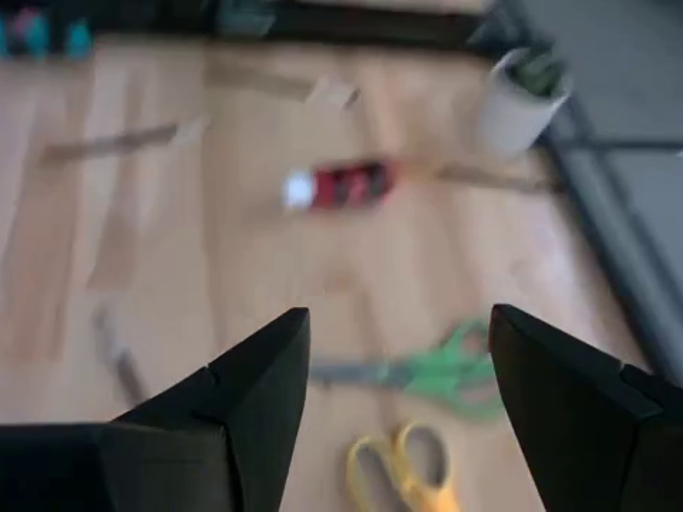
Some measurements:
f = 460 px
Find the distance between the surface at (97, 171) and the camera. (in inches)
Roughly 15.4 in.
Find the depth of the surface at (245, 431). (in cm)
Roughly 6.5 cm.
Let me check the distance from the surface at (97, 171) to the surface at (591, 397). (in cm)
Roughly 41.3 cm.
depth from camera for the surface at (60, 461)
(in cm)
Roughly 3.5 cm.
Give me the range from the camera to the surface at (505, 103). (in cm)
Roughly 42.9 cm.
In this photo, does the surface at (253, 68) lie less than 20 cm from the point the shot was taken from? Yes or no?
No.
